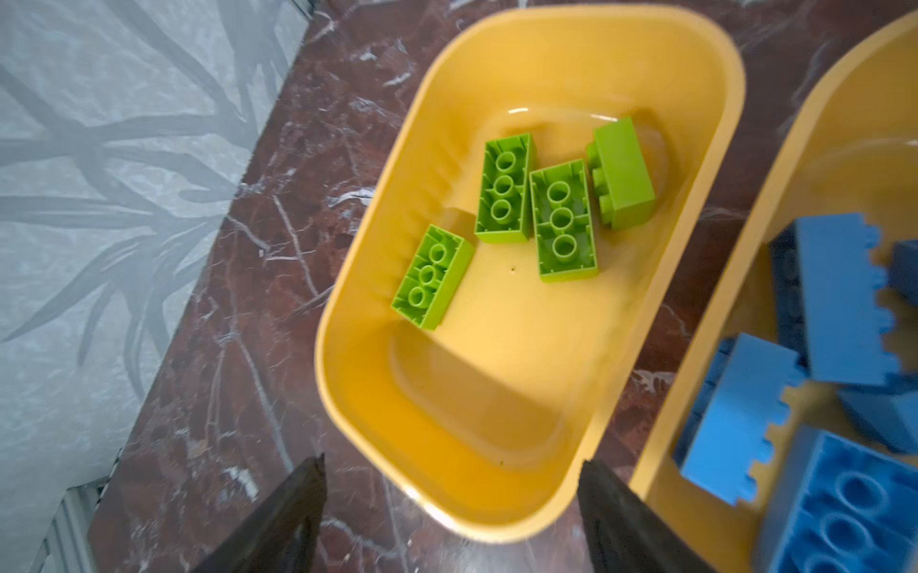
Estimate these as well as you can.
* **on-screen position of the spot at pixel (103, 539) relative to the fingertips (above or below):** below
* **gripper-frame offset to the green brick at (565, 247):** right: 0.07m, up: 0.02m, forward: 0.12m
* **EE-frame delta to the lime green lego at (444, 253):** right: 0.00m, up: 0.01m, forward: 0.15m
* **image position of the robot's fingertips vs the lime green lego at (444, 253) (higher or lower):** lower
